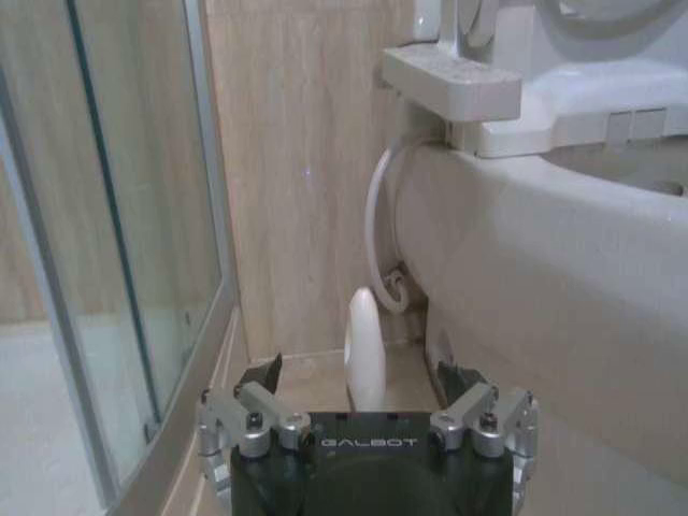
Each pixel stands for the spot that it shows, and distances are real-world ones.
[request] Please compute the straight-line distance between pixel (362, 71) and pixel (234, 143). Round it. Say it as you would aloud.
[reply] eleven inches
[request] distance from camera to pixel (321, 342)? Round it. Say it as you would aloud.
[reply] thirty-two inches
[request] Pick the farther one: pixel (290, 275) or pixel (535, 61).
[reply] pixel (290, 275)
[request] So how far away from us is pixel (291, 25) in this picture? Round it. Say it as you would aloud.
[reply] twenty-six inches
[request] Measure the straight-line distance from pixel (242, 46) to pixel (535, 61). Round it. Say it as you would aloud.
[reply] nineteen inches
